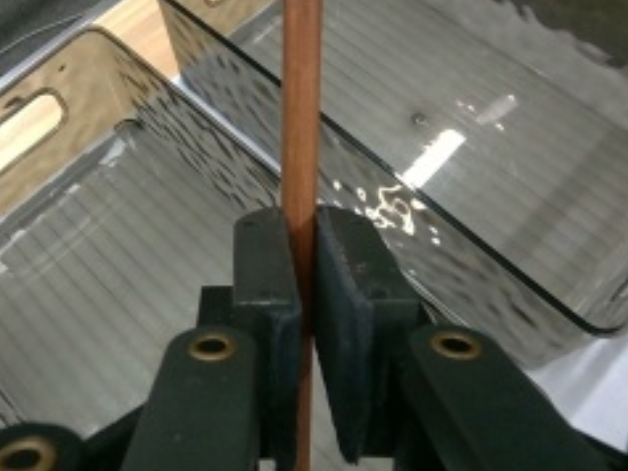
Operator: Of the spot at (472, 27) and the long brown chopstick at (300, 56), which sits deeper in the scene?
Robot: spot at (472, 27)
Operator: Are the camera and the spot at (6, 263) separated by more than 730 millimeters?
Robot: No.
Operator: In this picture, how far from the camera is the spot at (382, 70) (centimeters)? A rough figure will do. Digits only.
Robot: 35
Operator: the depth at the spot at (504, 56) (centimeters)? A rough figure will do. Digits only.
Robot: 36
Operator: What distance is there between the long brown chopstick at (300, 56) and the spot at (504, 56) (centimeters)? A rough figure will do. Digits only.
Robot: 31
